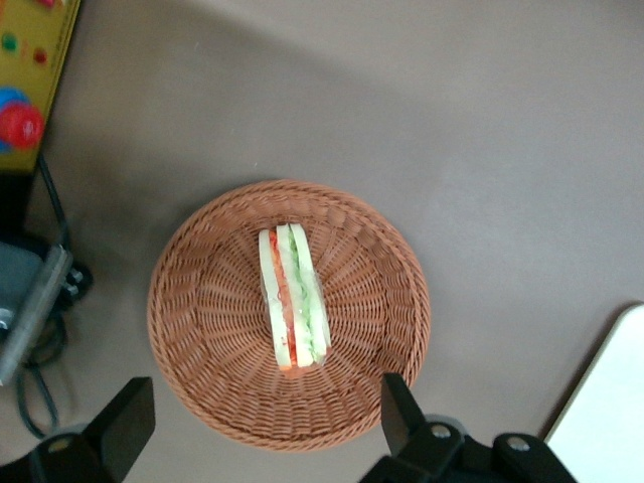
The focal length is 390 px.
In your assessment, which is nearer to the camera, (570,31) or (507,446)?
(507,446)

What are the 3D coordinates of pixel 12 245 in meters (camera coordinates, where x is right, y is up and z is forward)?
(-0.296, 0.002, 0.368)

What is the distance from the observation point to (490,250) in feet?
1.454

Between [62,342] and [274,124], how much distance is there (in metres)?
0.351

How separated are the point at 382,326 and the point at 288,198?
7.12 inches

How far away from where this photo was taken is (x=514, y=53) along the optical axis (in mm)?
411

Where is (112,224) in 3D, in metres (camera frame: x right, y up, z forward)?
(-0.240, 0.025, 0.439)

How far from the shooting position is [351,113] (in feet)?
1.379

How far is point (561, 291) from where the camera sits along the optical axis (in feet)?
1.479

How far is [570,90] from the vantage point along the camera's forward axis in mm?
416

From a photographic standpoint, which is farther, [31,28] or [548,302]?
[548,302]

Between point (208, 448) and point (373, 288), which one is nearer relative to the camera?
point (373, 288)

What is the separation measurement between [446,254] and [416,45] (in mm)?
227

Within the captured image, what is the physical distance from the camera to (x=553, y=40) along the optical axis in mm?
409

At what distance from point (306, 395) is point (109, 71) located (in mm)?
420

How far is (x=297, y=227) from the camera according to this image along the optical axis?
40.3 centimetres

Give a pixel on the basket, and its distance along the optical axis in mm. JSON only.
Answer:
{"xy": [200, 332], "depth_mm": 447}

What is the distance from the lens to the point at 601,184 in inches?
16.99

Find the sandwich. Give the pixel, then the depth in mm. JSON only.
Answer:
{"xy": [291, 298], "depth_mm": 355}
